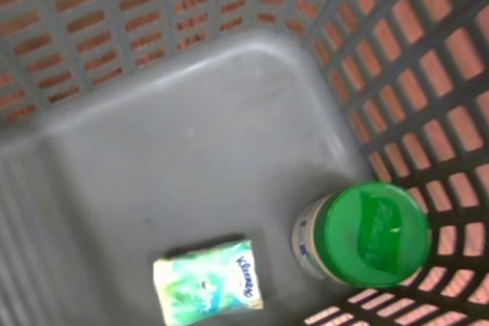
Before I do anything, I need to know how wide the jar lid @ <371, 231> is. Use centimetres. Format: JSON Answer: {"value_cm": 6.8}
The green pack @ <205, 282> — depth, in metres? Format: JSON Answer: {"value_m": 0.322}
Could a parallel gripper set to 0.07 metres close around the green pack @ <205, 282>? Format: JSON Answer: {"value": true}
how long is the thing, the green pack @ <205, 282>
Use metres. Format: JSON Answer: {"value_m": 0.074}
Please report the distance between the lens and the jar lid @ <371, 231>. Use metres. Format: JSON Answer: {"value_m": 0.269}
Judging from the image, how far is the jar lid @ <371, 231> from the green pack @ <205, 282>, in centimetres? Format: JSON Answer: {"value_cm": 11.9}
